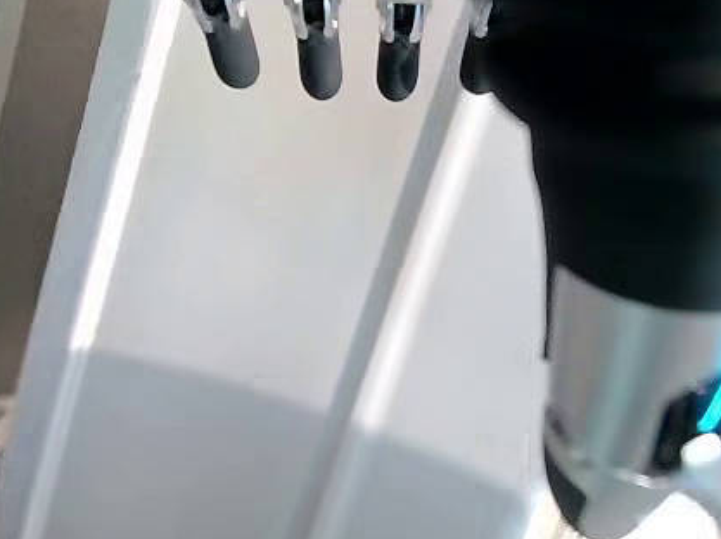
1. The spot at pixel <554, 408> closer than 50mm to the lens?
No.
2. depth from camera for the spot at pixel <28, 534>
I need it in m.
0.249m.
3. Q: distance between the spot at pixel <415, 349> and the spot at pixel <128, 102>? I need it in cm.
15.0cm.
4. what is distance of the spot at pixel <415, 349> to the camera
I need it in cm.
19.6cm.
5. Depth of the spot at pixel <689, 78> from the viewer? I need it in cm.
4.7cm.
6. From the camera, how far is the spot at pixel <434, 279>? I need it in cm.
19.2cm.
